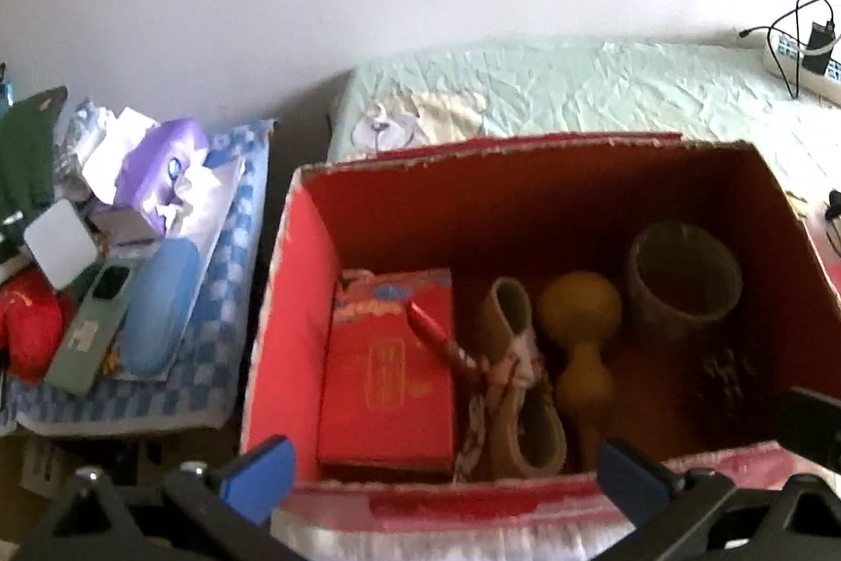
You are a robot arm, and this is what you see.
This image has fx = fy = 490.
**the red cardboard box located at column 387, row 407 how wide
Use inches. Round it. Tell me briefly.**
Just about 3 inches.

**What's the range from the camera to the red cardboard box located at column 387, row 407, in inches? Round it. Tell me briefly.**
It's about 11 inches away.

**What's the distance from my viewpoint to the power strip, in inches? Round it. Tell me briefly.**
It's 19 inches away.

